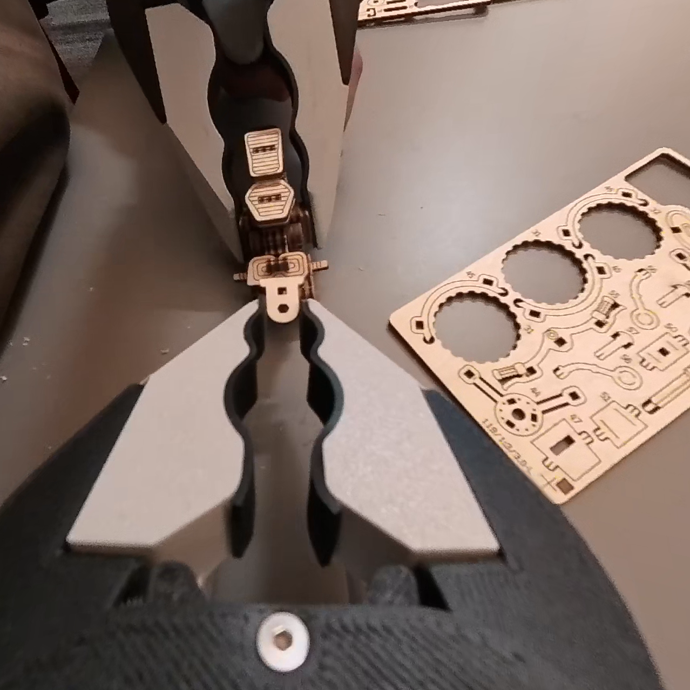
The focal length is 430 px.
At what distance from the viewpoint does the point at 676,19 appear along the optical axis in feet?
0.948

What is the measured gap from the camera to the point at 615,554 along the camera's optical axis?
0.504ft

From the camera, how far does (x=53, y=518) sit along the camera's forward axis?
61mm

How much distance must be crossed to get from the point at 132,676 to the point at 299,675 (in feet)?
0.059

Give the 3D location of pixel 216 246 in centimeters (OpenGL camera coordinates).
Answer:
(-6.7, 5.0, -21.1)

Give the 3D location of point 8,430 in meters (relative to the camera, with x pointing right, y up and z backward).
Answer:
(-0.144, -0.036, -0.165)

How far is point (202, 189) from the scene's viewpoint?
177 millimetres

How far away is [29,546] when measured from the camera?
5.7cm

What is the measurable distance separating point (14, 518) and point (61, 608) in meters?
0.019

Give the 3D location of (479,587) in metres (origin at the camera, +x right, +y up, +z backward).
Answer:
(0.017, -0.033, -0.063)

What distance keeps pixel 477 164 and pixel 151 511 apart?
229 millimetres

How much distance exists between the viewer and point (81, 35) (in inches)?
48.13

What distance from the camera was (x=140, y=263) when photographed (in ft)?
0.675

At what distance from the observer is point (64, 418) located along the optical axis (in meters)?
0.168

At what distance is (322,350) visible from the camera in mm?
106
